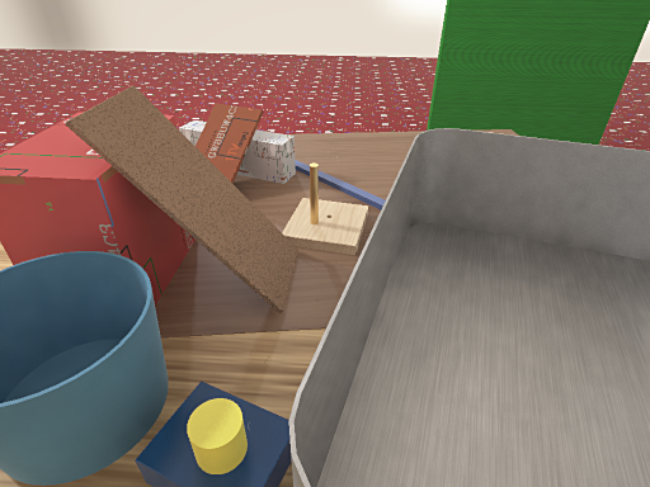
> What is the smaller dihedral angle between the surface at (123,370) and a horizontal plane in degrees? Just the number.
85
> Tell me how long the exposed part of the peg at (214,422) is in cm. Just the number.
2
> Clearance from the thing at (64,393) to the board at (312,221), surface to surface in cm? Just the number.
14
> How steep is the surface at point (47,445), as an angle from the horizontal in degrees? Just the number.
85
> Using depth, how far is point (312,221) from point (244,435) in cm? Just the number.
22
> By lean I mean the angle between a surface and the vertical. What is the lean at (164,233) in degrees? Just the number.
0
